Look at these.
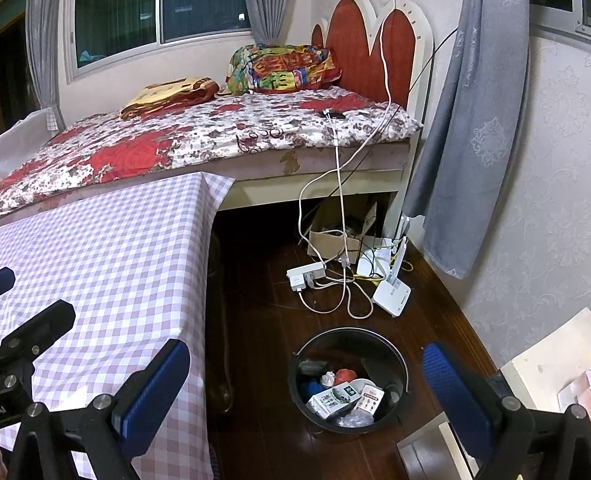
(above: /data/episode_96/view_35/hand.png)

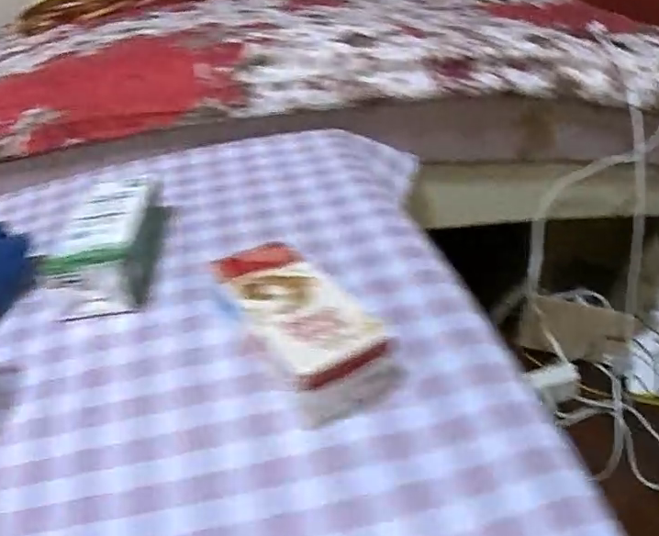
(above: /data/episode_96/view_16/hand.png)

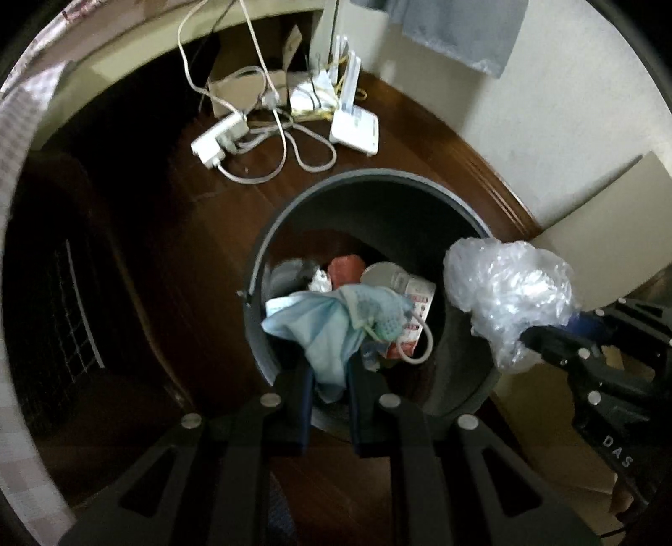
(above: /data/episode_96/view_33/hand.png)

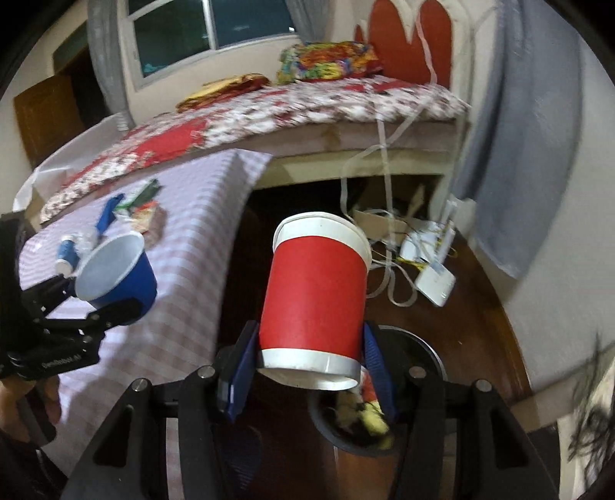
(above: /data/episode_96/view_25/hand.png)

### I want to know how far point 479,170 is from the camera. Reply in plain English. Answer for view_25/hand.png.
The estimated depth of point 479,170 from the camera is 16.7 inches.

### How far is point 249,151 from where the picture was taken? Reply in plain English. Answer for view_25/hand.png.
Measured from the camera, point 249,151 is 23.0 inches away.

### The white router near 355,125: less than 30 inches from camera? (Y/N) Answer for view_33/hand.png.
Y

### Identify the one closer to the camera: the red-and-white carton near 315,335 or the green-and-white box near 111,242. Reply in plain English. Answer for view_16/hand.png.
Comparing the red-and-white carton near 315,335 and the green-and-white box near 111,242, the smaller distance from the camera belongs to the red-and-white carton.

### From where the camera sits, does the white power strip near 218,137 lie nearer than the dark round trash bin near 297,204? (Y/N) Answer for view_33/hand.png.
N

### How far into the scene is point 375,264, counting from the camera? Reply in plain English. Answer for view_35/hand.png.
The camera sees point 375,264 at a depth of 40.5 inches.

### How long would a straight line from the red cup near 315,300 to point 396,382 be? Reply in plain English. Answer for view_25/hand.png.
The straight-line distance between the red cup near 315,300 and point 396,382 is 1.9 inches.

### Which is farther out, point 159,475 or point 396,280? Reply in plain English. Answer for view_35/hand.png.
Between point 159,475 and point 396,280, the one lying at greater depth is point 396,280.

